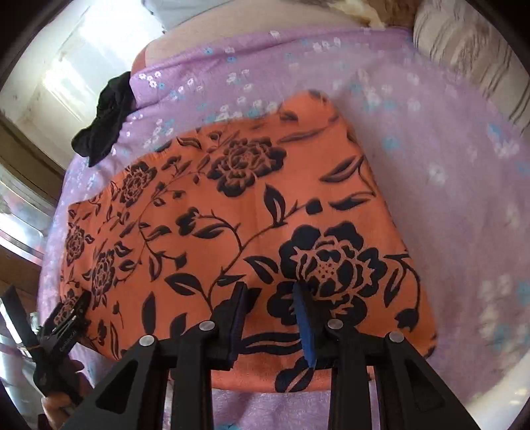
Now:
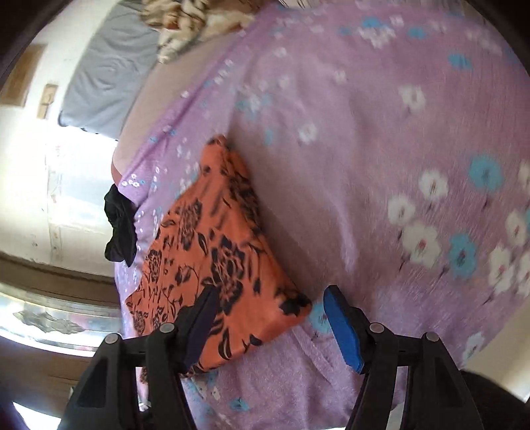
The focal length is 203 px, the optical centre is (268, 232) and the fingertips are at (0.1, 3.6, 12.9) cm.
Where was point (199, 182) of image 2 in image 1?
[271, 123]
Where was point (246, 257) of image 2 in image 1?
[388, 274]
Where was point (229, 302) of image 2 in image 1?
[342, 324]
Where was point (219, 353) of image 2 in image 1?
[276, 381]
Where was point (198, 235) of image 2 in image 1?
[268, 188]
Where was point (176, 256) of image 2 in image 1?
[191, 191]
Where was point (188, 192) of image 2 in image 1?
[244, 125]
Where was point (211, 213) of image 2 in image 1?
[323, 178]
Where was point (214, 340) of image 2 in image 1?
[267, 360]
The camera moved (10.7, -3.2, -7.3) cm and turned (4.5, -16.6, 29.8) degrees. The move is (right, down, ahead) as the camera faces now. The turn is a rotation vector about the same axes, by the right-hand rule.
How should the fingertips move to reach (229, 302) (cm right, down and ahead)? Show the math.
In image 1: (342, 324)
Lens distortion: significant, but it mostly cancels in the depth
Without the rotation = (342, 324) rotated by (-4.5, 16.6, -29.8) degrees = (474, 286)
Disparity in x = 474 − 229 = 245 px
Pixels from centre = 474 − 268 = 206 px
Depth = (focal length × move right − pixels from centre × move ahead) ÷ disparity = (203 × 10.7 − 206 × (-7.3)) ÷ 245 = (2172.1 − (-1503.8)) ÷ 245 = 3675.9 ÷ 245 = 15.0 cm
Right of the camera ≈ -3.1 cm
Down from the camera ≈ 5.5 cm
From the fingertips = (right, down, depth) − fingertips = (-3.1, 5.5, 15.0) − (0.1, 3.6, 12.9) = (-3.2, 1.9, 2.1) cm
If I closed now, would that point be between the fingertips? no
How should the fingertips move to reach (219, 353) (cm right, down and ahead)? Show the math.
In image 1: (276, 381)
Lens distortion: too large to triangulate
Depth by eye ≈ 14.2 cm
Right of the camera ≈ -4.0 cm
Down from the camera ≈ 10.0 cm
From the fingertips = (right, down, depth) − fingertips = (-4.0, 10.0, 14.2) − (0.1, 3.6, 12.9) = (-4.1, 6.4, 1.3) cm
If I closed now, would that point be between the fingertips? no
